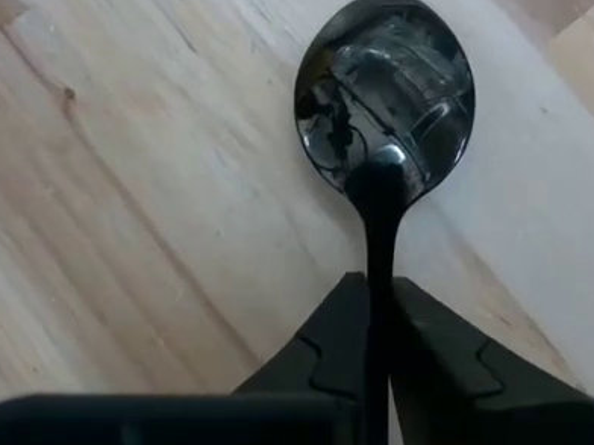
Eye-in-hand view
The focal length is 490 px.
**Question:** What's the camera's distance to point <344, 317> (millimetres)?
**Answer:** 82 millimetres.

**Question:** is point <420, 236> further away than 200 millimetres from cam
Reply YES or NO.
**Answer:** NO

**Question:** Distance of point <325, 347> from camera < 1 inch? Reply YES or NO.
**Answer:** NO

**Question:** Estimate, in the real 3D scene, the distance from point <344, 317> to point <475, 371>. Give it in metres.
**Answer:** It comes to 0.024 metres.

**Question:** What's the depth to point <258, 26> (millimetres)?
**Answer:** About 119 millimetres.

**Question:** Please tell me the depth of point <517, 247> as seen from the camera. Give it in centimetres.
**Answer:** Maybe 11.1 centimetres.

